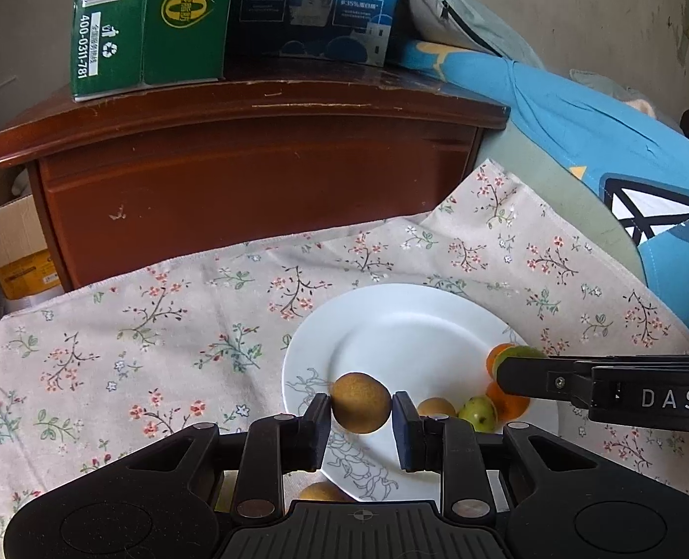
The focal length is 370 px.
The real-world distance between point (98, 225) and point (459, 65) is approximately 455 millimeters.
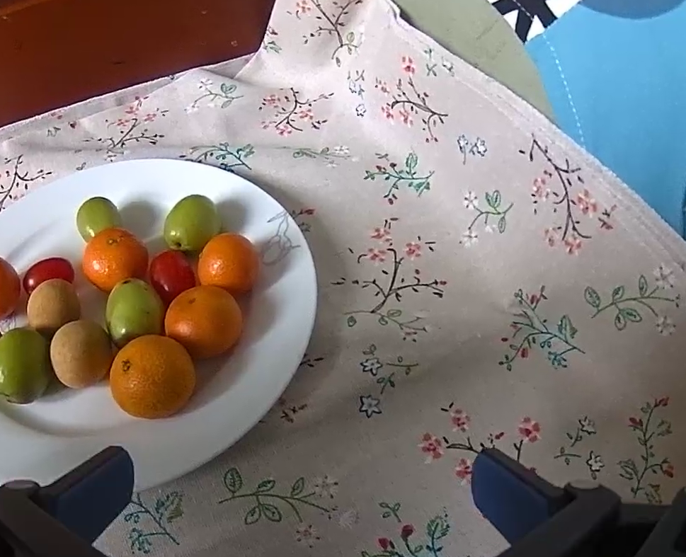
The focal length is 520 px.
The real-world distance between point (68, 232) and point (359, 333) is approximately 174 millimeters.
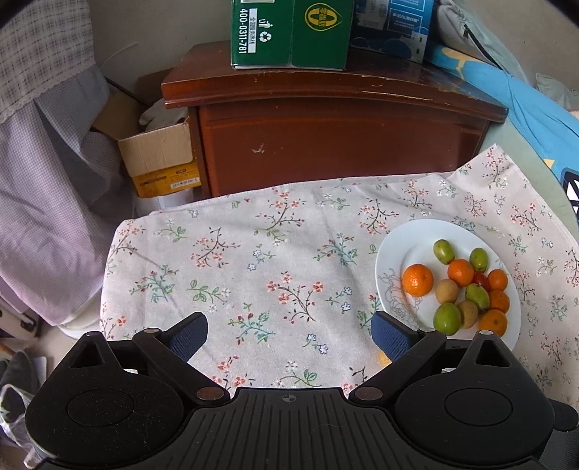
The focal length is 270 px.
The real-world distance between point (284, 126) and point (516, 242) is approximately 393 millimeters.
